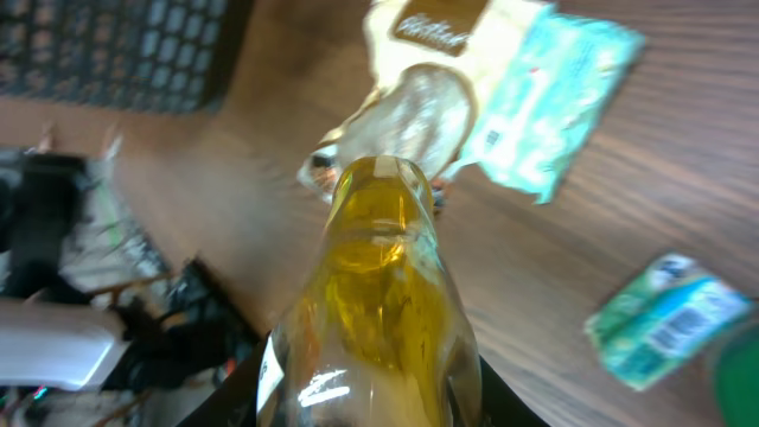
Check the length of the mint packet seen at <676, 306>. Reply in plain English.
7.2 centimeters or so.

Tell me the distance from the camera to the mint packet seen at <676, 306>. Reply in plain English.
Its depth is about 20.1 centimeters.

